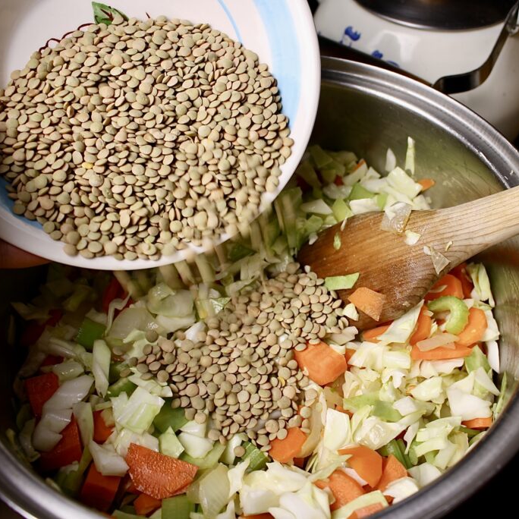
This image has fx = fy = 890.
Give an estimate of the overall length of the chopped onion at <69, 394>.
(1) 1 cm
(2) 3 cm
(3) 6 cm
(2) 3 cm
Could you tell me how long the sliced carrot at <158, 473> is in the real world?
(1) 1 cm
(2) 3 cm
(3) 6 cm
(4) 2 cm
(2) 3 cm
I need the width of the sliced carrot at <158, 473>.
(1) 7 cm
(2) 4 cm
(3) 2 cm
(3) 2 cm
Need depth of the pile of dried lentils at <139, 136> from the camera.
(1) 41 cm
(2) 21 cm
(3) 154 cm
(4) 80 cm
(1) 41 cm
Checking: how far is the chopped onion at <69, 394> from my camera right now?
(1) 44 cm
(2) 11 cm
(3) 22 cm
(1) 44 cm
